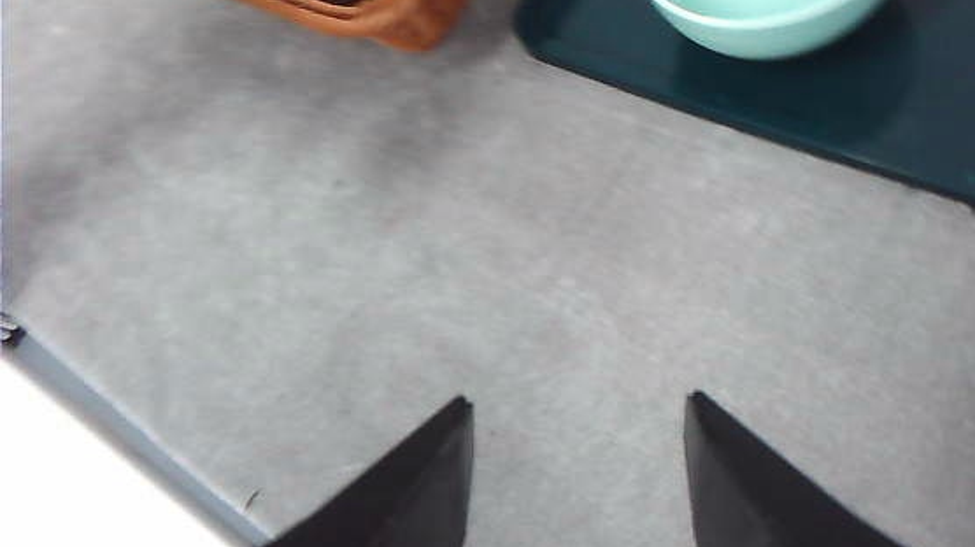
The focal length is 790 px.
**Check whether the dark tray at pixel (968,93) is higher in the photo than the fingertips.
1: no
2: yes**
2

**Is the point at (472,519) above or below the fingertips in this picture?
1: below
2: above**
1

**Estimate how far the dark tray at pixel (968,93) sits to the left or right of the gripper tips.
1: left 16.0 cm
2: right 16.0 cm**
2

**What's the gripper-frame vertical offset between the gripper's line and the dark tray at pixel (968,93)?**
Up 0.7 cm.

